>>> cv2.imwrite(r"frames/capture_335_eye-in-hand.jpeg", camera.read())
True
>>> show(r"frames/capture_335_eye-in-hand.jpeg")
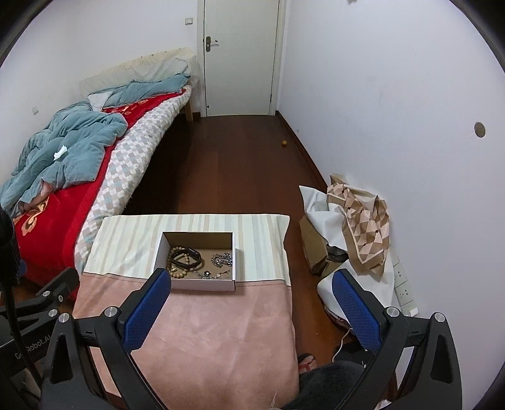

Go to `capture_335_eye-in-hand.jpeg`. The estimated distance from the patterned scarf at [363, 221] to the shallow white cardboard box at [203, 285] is 68.8 cm.
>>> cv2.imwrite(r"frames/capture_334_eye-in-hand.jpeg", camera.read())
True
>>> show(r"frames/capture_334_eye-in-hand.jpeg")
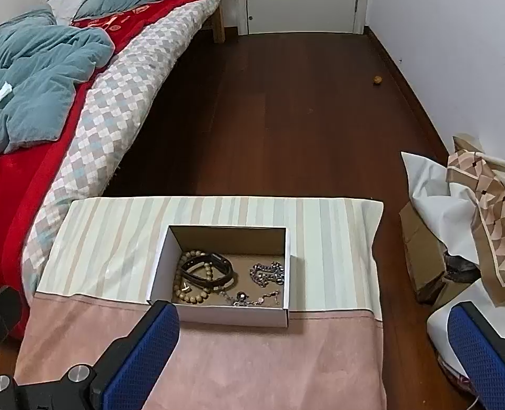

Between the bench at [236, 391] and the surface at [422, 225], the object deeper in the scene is the surface at [422, 225].
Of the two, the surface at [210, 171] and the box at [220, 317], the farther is the surface at [210, 171].
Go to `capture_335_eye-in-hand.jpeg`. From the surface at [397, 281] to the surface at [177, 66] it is 248.4 cm.
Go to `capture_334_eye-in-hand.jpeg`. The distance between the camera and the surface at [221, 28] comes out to 208.5 cm.
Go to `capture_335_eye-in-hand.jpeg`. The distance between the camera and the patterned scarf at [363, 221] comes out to 73.4 cm.
